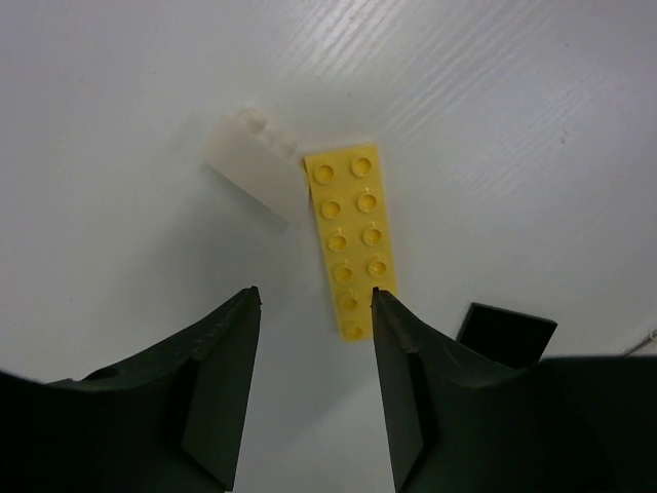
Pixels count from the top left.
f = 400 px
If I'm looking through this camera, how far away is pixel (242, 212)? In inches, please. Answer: 7.4
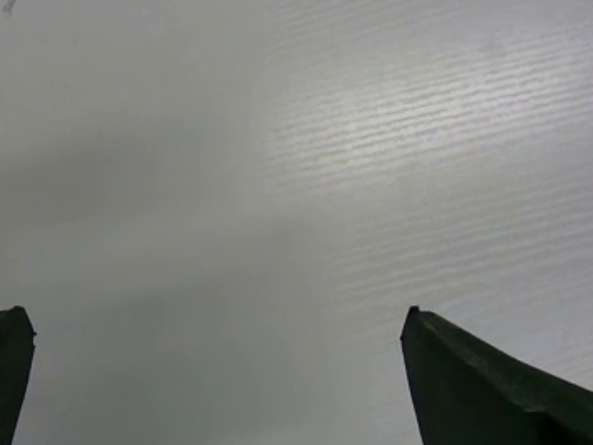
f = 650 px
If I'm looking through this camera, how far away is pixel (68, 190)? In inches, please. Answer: 10.2
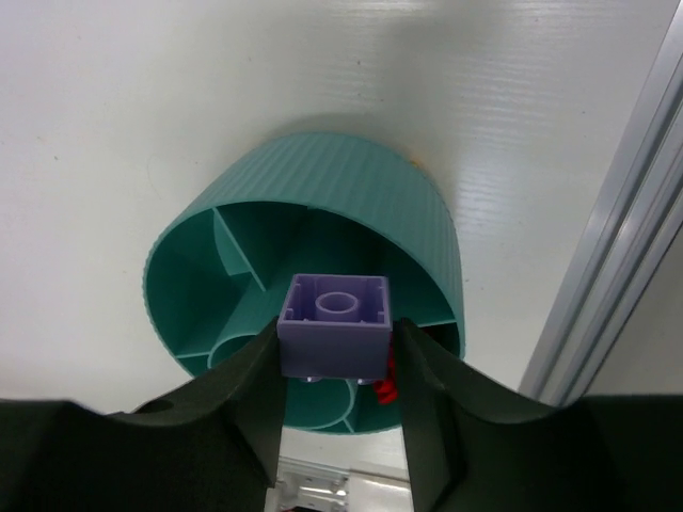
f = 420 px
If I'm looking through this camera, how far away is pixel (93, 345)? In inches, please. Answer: 15.6
